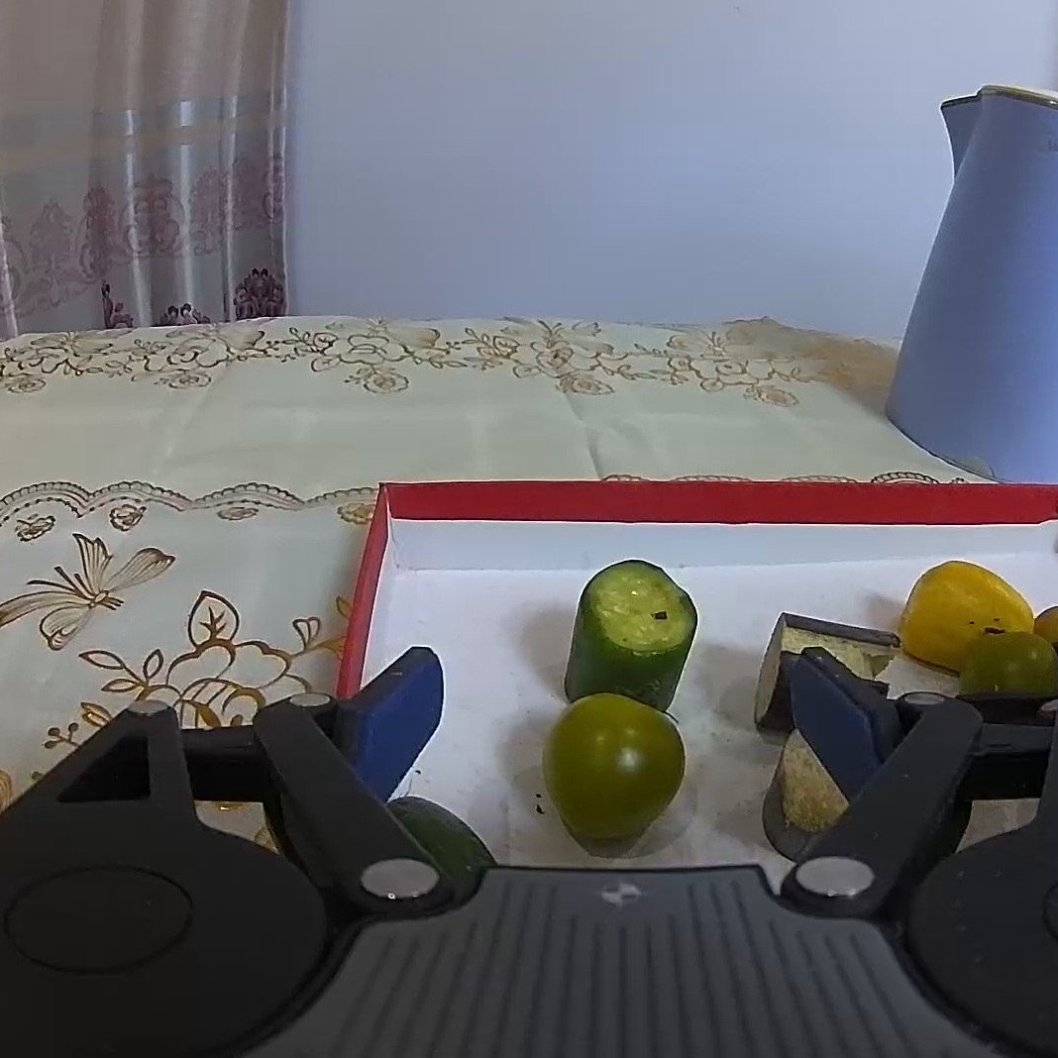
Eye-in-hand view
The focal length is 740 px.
> When passing the blue kettle over to the fruit @ (611, 756), does the object travel leftward in the photo?
yes
> Zoomed in at the bottom of this image and scrolling up, which of the blue kettle or the green tomato @ (1007, 662) comes into view first?
the green tomato
> Taking error as where the robot ended minus where it should be, in image x increasing rightward: if it should be at the fruit @ (611, 756) but ended at the blue kettle, is the error positive or negative?
positive
